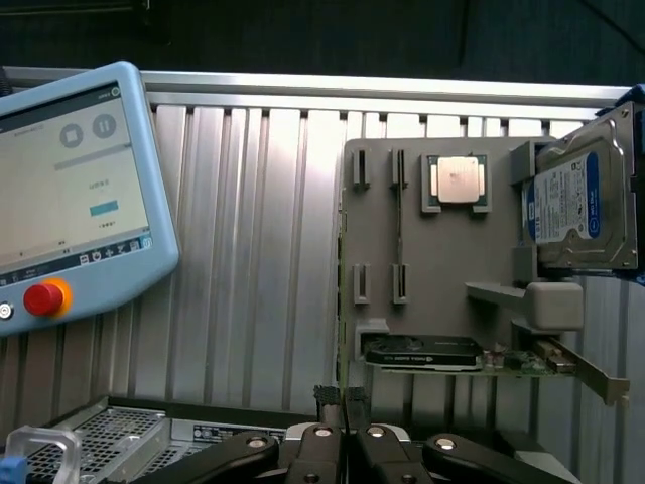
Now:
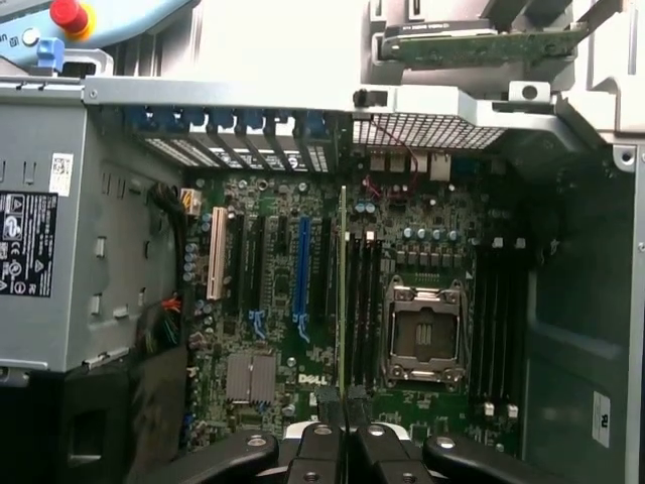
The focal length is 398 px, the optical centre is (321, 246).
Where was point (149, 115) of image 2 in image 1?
out of view
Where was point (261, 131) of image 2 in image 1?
out of view
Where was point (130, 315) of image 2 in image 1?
out of view
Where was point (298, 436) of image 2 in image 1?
on the gripper
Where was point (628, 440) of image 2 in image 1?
out of view
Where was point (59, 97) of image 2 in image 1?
out of view
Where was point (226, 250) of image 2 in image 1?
out of view
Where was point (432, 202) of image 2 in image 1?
out of view
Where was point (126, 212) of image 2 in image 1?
out of view
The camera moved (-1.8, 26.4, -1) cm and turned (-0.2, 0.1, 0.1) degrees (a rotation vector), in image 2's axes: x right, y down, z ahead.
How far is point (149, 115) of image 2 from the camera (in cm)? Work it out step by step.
In image 1: out of view, so can't triangulate
Depth by eye ≈ 27.3 cm
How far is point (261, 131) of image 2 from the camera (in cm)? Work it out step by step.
In image 1: out of view, so can't triangulate
Depth by eye ≈ 27.4 cm
